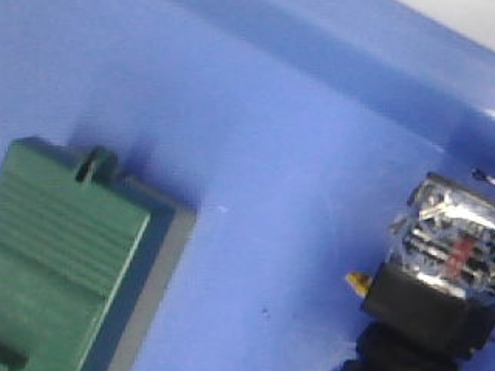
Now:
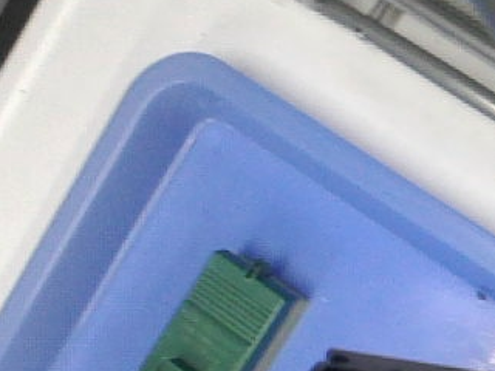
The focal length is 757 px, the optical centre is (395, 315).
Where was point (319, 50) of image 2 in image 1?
out of view
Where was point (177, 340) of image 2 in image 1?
out of view
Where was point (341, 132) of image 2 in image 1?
out of view
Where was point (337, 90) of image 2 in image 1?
out of view
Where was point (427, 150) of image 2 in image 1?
out of view
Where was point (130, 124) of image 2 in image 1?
out of view
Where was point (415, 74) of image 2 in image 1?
out of view
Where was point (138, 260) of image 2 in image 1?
out of view
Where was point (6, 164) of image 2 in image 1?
out of view
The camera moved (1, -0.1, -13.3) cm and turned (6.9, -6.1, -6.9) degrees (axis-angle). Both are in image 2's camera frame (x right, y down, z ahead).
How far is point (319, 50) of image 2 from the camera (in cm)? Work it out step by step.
Match in image 1: out of view, so can't triangulate
Depth by eye ≈ 36.5 cm
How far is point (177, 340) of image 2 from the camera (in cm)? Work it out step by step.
Match in image 1: out of view, so can't triangulate
Depth by eye ≈ 34.7 cm
